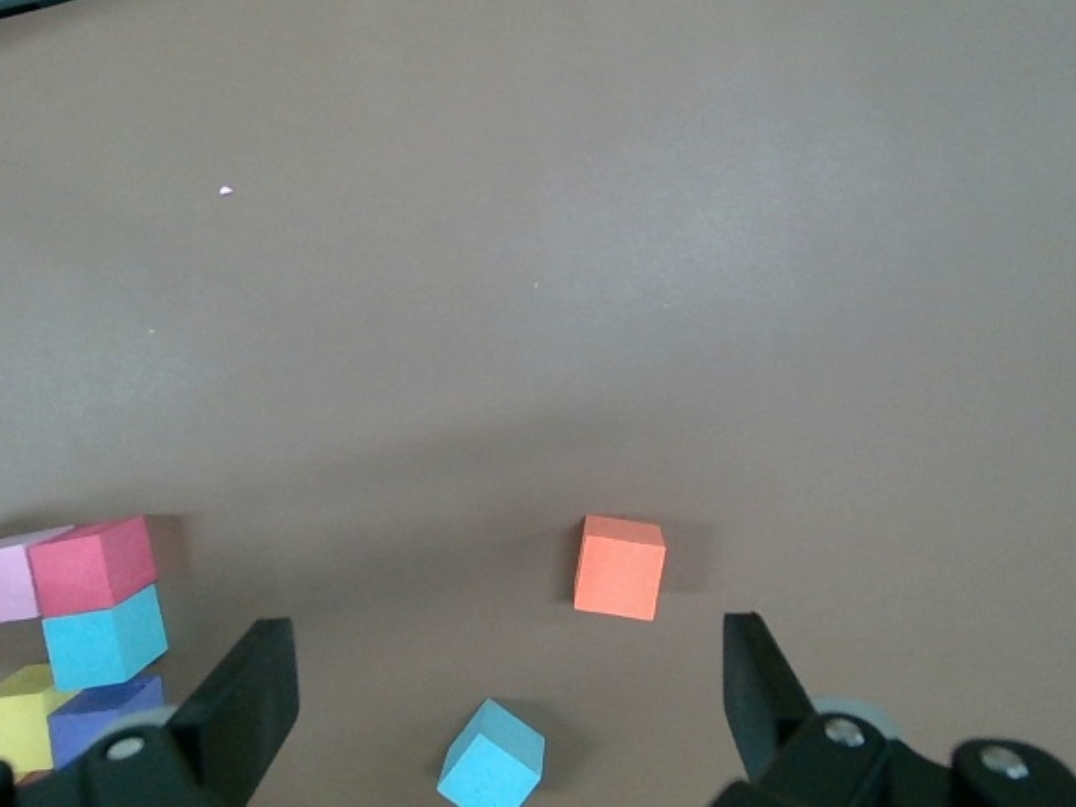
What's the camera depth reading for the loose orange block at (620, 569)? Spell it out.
Five hundred fifty-two millimetres
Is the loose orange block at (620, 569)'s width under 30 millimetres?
Nope
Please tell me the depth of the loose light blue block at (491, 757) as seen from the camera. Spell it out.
Five hundred sixty-five millimetres
